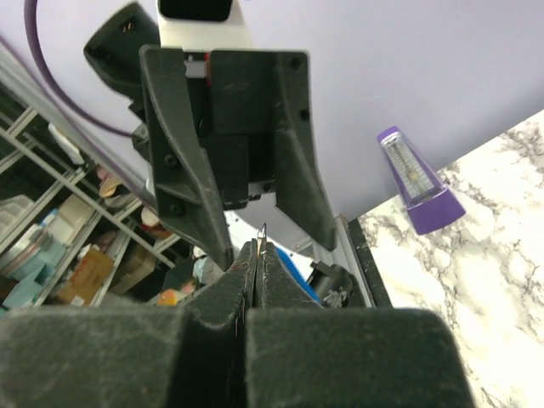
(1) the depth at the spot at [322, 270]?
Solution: Approximately 20.6 inches
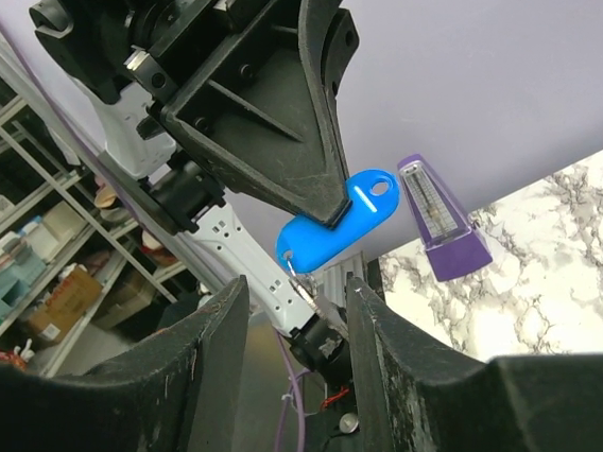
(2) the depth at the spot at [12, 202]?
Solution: Approximately 95.1 inches
